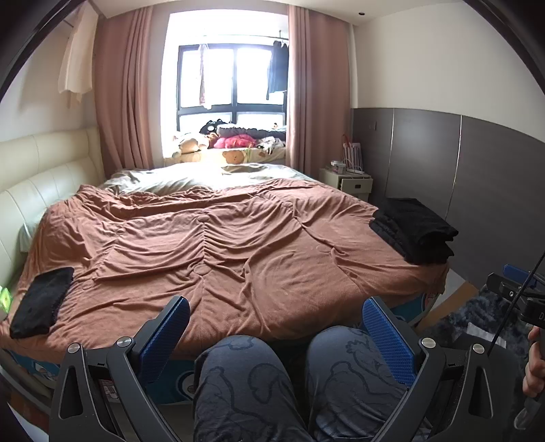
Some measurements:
Which of the spot at (268, 111) and the wide bed at (238, 244) is the camera farther from? the spot at (268, 111)
If you measured from the camera, would the spot at (286, 74) or the spot at (426, 289) be closer? the spot at (426, 289)
Which is closer to the camera if you compare the spot at (259, 346) and the spot at (386, 116)? the spot at (259, 346)
Compute the depth of the spot at (329, 152) in camera coordinates. Report lengths in centimeters. ~197.6 cm
camera to the spot at (275, 337) distance pls
Report lengths in centimeters. ~36.9 cm
Distance between the wide bed at (238, 244) and the spot at (426, 289) please
Report lengths in centimeters. ~63.8 cm
Measure the straight-line distance from the spot at (329, 152) to the spot at (275, 337). Report lengths in centimeters. ~200.0 cm
